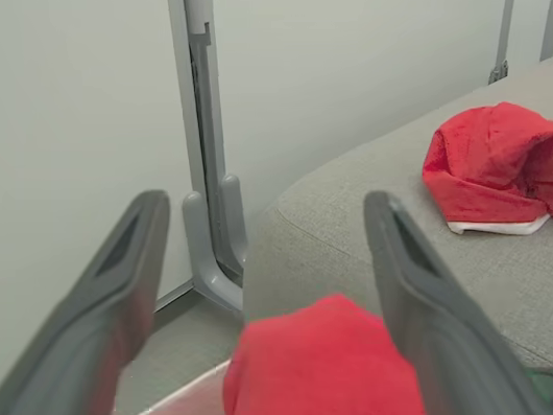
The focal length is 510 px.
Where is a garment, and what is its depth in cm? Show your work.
Position in the image: (517, 173)
Opposite edges: (507, 104), (529, 233)
Span in the image = √((529 - 507)² + (233 - 104)²) = 131 px
Physical span ≈ 12.2 cm
Depth = focal length × physical span / span in the image = 510 × 12.2 / 131 = 47.5 cm
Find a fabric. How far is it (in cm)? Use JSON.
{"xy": [535, 277], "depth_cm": 41.8}
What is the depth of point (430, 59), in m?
1.229
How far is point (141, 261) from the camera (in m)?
0.085
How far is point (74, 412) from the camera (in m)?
0.063
